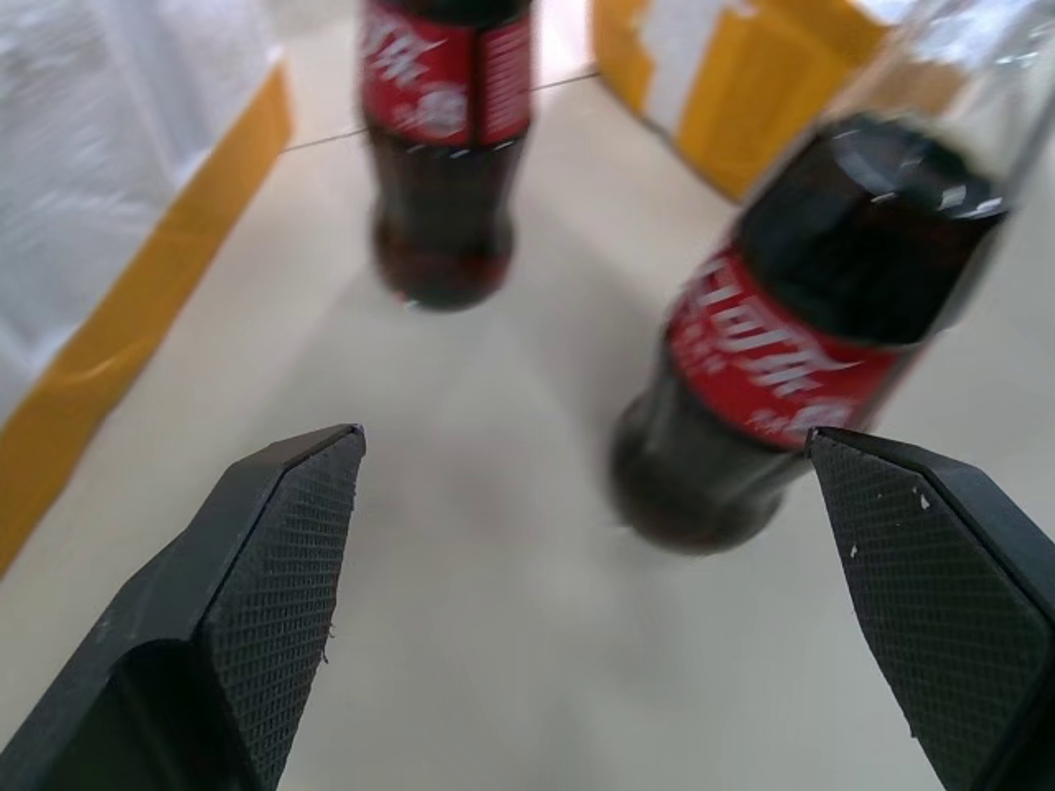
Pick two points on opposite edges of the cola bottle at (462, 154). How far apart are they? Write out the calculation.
Real size ~ 4.4 cm
Endpoints: (373, 154), (520, 154)
Size in the image = 520 - 373 = 147 px
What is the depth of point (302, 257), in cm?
26.3
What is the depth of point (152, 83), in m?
0.20
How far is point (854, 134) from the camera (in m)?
0.12
